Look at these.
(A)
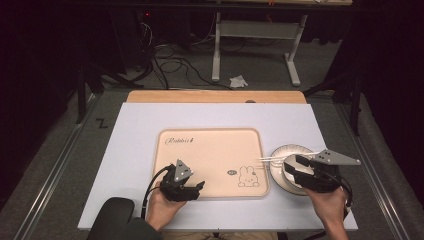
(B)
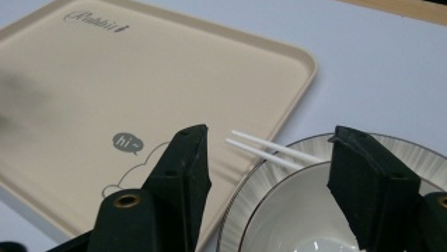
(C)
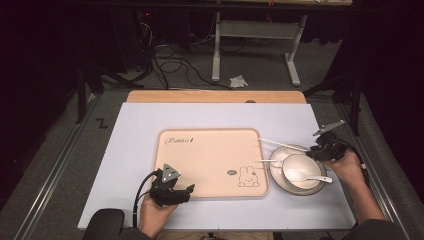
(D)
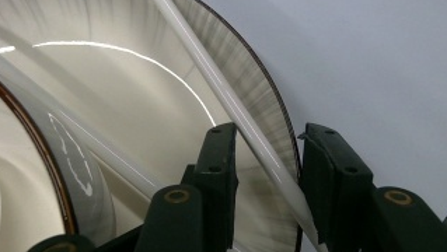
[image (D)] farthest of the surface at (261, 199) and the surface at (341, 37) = surface at (341, 37)
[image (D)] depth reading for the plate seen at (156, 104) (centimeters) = 13.5
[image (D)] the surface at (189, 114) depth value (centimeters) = 13.3
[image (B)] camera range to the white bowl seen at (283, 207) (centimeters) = 15.8
